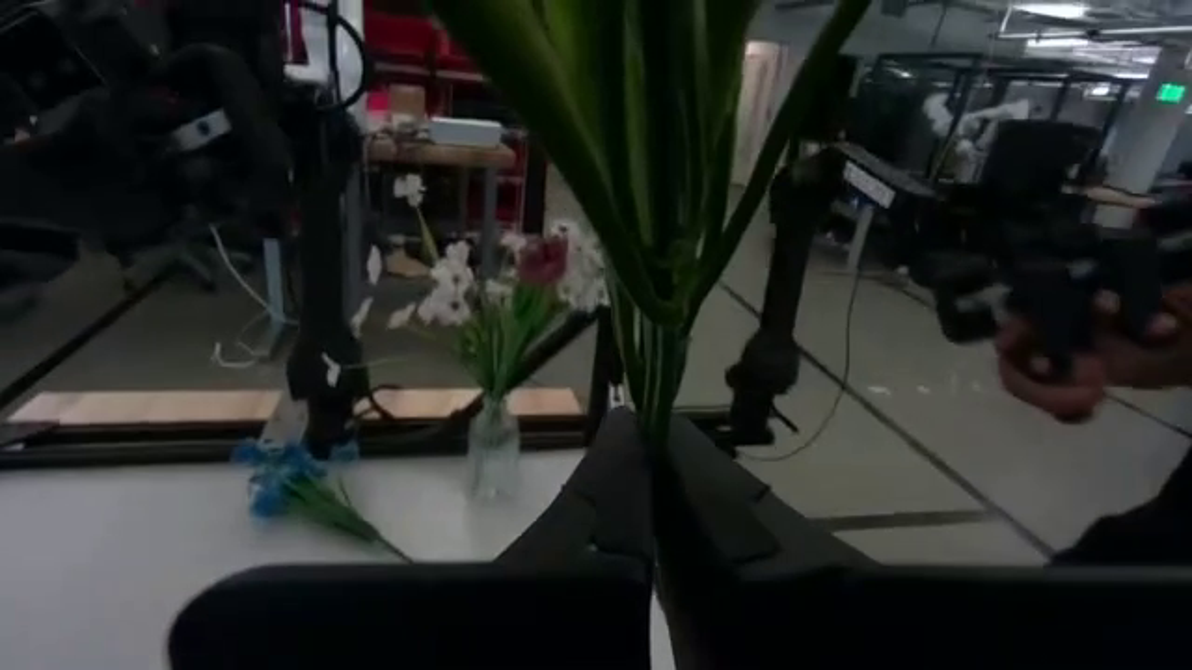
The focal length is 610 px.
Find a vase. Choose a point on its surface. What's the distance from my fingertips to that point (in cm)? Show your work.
Where the fingertips would meet: at (656, 445), depth ≈ 11.0 cm
Vase: at (494, 434), depth ≈ 72.6 cm
Forward = object depth - fingertip depth = 72.6 - 11.0 = 61.6 cm
Right of the fingertips ≈ -13.7 cm
Down from the fingertips ≈ 9.4 cm
Total distance = √(forward² + right² + down²) = √(61.6² + (-13.7)² + 9.4²) = 63.8 cm
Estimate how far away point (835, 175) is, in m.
0.730
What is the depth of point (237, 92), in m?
0.276
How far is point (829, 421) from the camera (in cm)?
282.1
